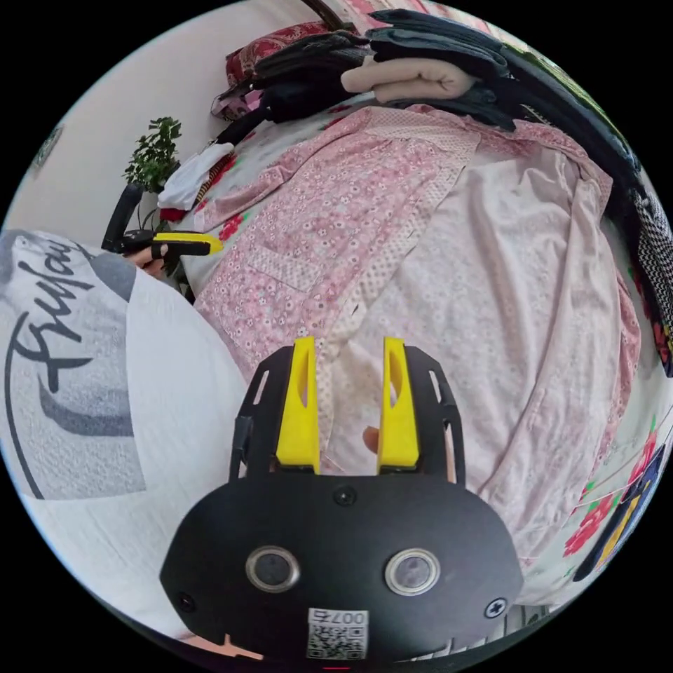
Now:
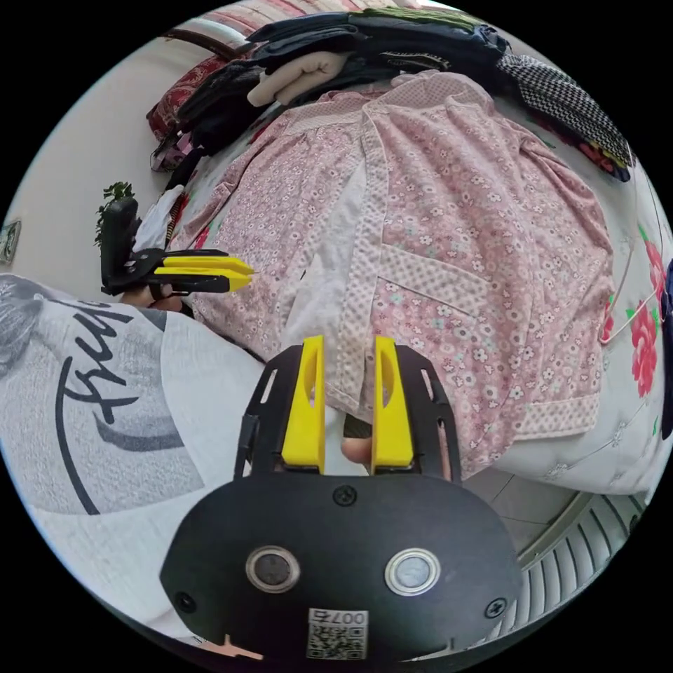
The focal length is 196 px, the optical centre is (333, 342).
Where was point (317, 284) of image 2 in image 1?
[364, 341]
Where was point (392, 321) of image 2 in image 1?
hidden
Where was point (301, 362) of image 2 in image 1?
moved
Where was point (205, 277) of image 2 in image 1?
moved
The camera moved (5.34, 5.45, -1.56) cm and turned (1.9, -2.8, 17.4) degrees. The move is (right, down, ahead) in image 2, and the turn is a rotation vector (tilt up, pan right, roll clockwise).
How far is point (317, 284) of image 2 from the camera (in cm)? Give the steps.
Same point in image 1: (364, 341)
Lens distortion: small
With the camera's turn undone = (364, 341) rotated by (-1.9, 2.8, -17.4) degrees = (373, 337)
Parallax in x = 373 - 317 = 56 px
Pixels from centre = 373 - 333 = 40 px
Depth = (focal length * move right - pixels from centre * move ahead) / parallax = (196 * 5.34 - 40 * (-1.56)) / 56 = (1046.64 - (-62.4)) / 56 = 1109.04 / 56 = 19.8 cm
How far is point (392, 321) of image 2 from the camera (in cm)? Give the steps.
Same point in image 1: hidden, so can't triangulate
Depth ~ 16.7 cm
